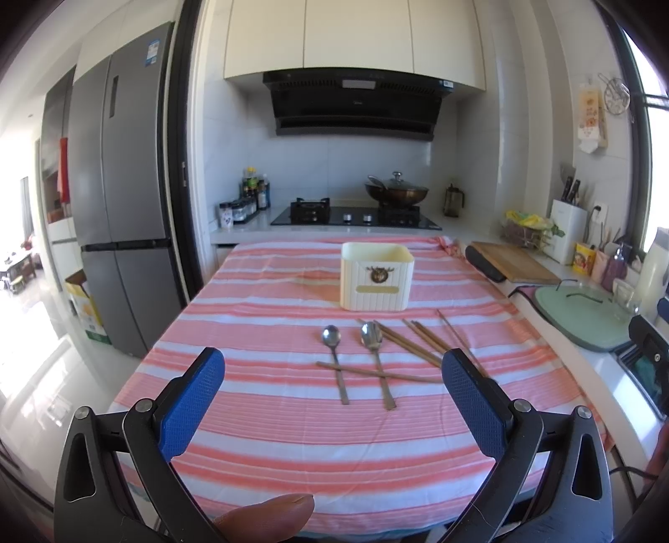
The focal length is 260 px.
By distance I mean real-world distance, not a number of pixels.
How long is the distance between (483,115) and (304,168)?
1.046m

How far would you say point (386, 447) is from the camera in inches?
10.93

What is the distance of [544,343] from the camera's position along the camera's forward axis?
1.384 feet

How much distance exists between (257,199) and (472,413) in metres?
1.461

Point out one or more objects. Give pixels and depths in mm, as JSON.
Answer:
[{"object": "wooden cutting board", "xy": [517, 261], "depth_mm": 683}, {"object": "pink striped tablecloth", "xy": [293, 418], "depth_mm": 326}, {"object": "wok", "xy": [396, 194], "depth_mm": 1087}, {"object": "fridge", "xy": [117, 209], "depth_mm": 884}, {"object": "cream utensil holder", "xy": [377, 277], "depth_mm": 548}]

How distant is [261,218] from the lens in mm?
1213

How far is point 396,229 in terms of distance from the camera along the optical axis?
1.040 metres

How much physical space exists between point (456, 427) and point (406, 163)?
1.427 m

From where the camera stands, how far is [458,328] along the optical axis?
1.696ft

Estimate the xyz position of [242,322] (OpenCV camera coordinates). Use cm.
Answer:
(-19.6, 10.1, 53.4)

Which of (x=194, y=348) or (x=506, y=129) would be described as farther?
(x=506, y=129)

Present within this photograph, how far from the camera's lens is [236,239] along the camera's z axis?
39.35 inches

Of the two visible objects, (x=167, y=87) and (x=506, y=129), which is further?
(x=506, y=129)

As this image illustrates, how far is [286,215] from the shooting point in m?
1.216

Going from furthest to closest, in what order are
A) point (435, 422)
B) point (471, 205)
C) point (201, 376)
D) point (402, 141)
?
point (402, 141) > point (471, 205) > point (435, 422) > point (201, 376)

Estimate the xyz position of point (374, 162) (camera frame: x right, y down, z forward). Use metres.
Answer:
(0.246, -0.665, 1.391)

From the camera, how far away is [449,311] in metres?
0.578

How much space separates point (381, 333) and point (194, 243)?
82.8 centimetres
